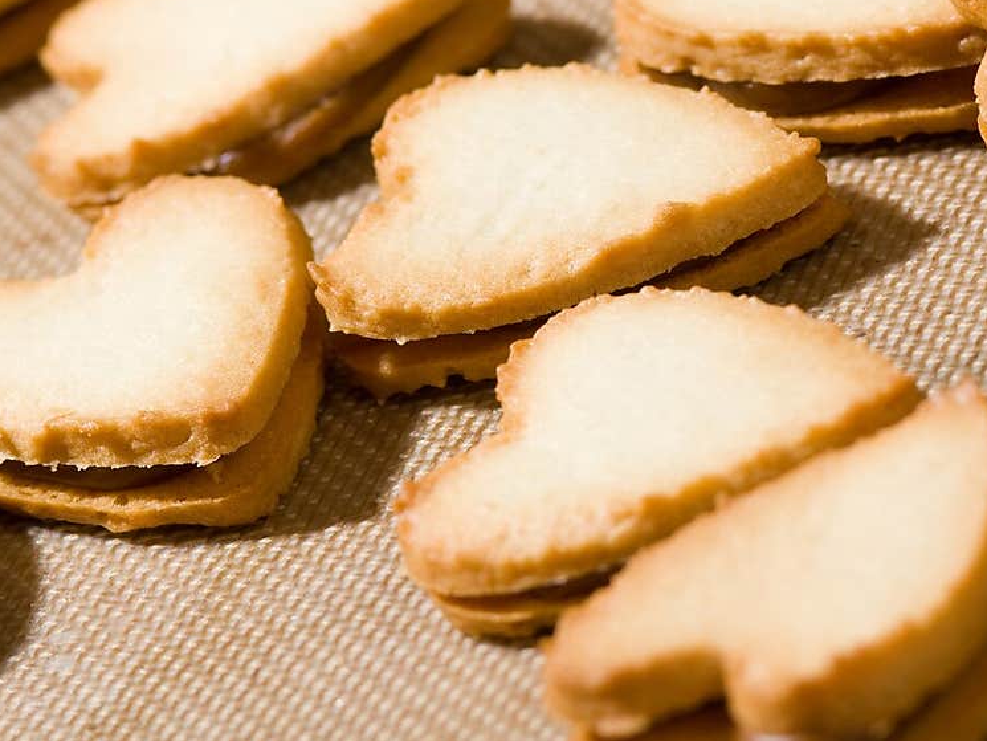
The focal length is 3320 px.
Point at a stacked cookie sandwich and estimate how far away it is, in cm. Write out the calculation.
Location: (555, 215)
Edge pixels: (317, 277), (816, 146)
Span in pixels = √((816 − 317)² + (277 − 146)²) = 516 px
True span ≈ 5.3 cm
Depth = focal length × true span / span in pixels = 3320 × 5.3 / 516 = 34.1 cm
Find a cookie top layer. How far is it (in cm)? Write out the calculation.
Location: (636, 432)
Edge pixels: (402, 538), (856, 340)
Span in pixels = √((856 − 402)² + (538 − 340)²) = 495 px
True span ≈ 4.7 cm
Depth = focal length × true span / span in pixels = 3320 × 4.7 / 495 = 31.5 cm
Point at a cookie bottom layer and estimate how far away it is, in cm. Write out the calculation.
Location: (500, 340)
Edge pixels: (357, 381), (845, 219)
Span in pixels = √((845 − 357)² + (381 − 219)²) = 514 px
True span ≈ 5.3 cm
Depth = focal length × true span / span in pixels = 3320 × 5.3 / 514 = 34.2 cm
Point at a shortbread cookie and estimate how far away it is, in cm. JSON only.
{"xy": [831, 627], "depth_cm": 28.9}
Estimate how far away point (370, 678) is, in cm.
32.1
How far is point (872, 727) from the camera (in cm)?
28.9
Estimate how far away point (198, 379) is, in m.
0.34
